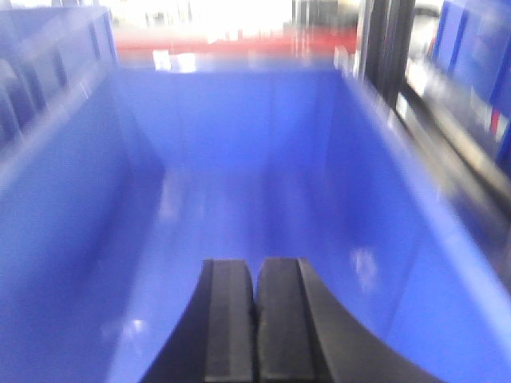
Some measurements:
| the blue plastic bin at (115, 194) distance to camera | 0.550 metres |
